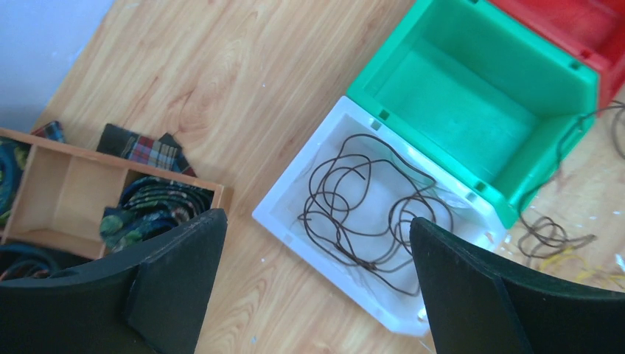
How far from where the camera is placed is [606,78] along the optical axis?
234mm

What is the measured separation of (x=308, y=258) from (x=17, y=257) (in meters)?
0.246

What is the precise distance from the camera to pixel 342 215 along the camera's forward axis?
31.7 cm

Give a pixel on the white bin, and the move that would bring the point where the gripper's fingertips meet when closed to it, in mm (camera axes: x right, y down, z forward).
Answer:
(284, 225), offset (-26, 17, 103)

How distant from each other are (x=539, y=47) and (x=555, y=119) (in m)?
0.082

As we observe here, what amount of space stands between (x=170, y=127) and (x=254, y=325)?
0.751 feet

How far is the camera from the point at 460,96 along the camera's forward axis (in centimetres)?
31.2

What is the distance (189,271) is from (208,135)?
0.254m

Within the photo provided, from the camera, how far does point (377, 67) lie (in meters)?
0.245

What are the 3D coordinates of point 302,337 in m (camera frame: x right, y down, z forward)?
(-0.016, 0.160, 0.323)

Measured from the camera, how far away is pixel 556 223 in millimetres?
301

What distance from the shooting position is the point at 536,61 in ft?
0.796

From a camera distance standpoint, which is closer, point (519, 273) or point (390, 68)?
point (519, 273)

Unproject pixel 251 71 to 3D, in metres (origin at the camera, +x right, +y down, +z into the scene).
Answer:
(-0.071, -0.116, 0.338)

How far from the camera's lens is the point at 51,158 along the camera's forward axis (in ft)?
0.989

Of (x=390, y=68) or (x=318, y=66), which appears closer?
(x=390, y=68)

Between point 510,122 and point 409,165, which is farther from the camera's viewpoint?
point 510,122

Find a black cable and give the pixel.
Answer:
(359, 262)

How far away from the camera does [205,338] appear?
33.3cm
